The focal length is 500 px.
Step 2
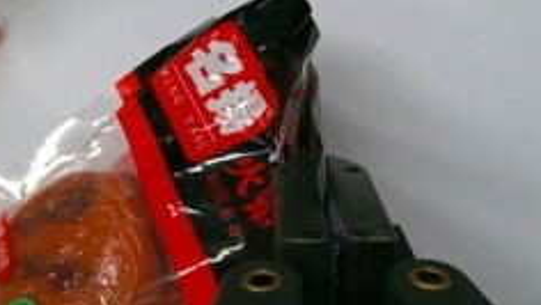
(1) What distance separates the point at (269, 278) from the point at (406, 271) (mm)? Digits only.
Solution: 20
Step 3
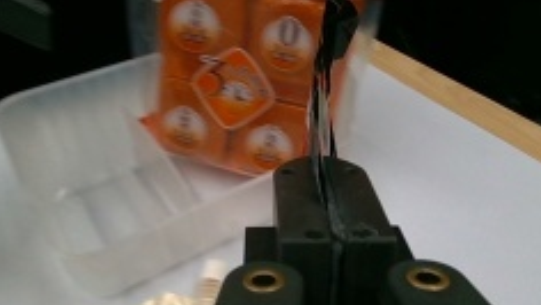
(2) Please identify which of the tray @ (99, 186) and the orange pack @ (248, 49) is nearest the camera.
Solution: orange pack
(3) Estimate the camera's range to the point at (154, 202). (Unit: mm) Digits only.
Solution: 388
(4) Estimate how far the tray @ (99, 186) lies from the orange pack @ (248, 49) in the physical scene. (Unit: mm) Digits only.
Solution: 170
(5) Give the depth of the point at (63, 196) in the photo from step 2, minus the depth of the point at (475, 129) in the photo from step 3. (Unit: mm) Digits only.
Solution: -313
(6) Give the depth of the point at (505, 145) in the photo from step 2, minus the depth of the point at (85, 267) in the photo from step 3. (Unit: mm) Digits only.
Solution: -145
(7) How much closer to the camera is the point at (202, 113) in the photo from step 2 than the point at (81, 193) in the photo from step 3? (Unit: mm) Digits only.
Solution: 276
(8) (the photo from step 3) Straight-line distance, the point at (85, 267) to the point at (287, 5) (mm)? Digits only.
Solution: 209
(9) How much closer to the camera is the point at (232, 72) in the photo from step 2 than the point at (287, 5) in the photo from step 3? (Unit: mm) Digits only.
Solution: 204
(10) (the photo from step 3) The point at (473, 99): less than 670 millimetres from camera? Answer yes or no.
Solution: yes
